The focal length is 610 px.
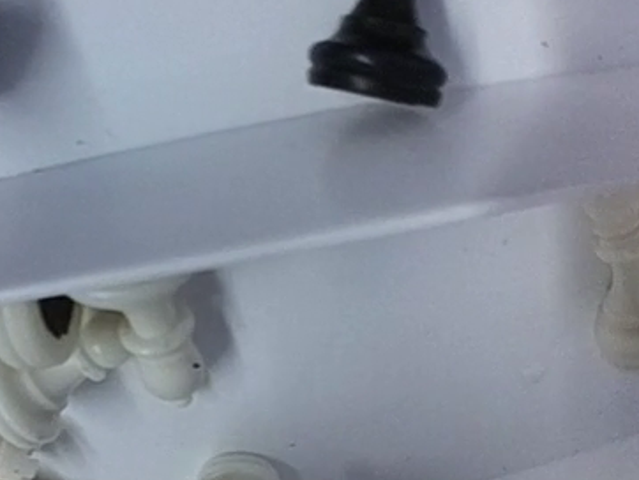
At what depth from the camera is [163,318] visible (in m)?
0.076

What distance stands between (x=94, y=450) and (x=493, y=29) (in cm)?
9.3

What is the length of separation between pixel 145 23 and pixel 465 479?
0.101 m

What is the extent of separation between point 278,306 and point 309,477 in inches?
1.57

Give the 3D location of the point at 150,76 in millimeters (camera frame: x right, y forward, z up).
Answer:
(-20, 70, 20)

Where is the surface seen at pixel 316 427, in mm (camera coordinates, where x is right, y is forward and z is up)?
(0, 101, -32)

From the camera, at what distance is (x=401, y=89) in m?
0.064

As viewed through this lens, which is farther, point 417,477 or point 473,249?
point 417,477

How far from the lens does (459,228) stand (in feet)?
0.282

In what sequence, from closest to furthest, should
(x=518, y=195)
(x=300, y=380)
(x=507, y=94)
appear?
(x=518, y=195), (x=507, y=94), (x=300, y=380)

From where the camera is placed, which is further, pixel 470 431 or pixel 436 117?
pixel 470 431

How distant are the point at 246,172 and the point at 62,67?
0.091 feet

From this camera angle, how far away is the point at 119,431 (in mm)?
96

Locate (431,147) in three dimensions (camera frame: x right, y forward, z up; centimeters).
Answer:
(1.2, 6.1, 0.9)

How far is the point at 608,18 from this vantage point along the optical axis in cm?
7.4

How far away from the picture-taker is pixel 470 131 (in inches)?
2.50

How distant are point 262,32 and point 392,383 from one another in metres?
0.060

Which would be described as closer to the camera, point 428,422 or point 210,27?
point 210,27

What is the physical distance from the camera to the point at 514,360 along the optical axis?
10.0cm

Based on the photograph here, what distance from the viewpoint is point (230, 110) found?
7.3 centimetres

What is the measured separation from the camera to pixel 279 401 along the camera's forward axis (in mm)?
97

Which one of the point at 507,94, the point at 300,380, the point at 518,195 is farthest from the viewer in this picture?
the point at 300,380
